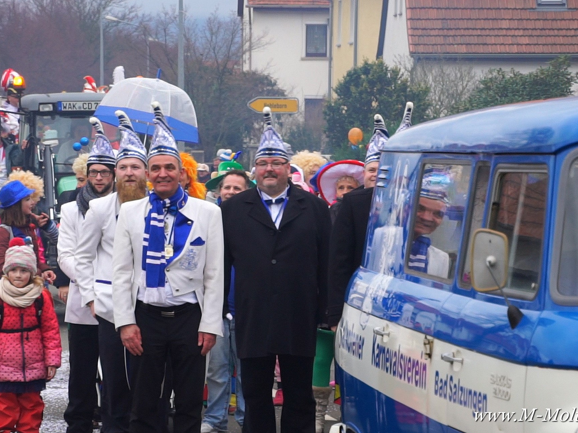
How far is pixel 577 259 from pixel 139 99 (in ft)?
32.4

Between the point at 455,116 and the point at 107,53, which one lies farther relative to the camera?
the point at 107,53

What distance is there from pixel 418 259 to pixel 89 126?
41.0 feet

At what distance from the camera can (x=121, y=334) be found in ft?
19.5

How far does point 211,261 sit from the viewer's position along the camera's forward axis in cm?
608

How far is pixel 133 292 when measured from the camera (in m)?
5.98

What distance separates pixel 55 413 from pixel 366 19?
36455 mm

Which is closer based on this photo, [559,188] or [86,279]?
[559,188]

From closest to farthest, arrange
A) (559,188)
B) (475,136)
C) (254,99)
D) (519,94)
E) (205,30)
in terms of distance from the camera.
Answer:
1. (559,188)
2. (475,136)
3. (254,99)
4. (519,94)
5. (205,30)

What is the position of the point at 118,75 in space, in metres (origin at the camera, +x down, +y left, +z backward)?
(-2.14, 2.58, -16.49)

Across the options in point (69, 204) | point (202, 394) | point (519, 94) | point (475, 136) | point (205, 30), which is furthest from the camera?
point (205, 30)

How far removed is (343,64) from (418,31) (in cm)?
1492

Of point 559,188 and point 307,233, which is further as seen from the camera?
point 307,233

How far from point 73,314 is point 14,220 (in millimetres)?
1139

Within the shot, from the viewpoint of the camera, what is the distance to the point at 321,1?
54.1m

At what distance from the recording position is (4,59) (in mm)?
58765

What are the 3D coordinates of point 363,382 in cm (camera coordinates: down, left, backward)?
(79, -35, -514)

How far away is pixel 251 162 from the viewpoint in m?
28.2

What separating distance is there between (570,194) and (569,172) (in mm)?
76

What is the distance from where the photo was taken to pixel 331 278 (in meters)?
6.18

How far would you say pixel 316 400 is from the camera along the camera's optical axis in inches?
288

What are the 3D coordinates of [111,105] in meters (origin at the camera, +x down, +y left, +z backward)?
(-1.32, 2.12, -12.93)

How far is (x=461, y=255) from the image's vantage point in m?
4.17
